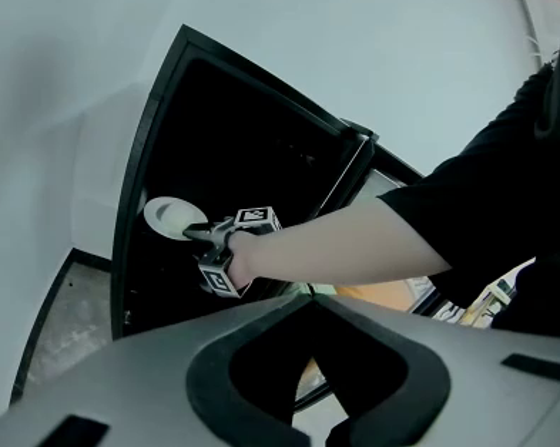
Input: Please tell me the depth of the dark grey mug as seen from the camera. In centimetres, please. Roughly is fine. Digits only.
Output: not in this picture
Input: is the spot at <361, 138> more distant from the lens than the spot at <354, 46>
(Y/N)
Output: N
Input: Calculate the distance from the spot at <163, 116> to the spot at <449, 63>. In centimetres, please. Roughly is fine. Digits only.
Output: 131
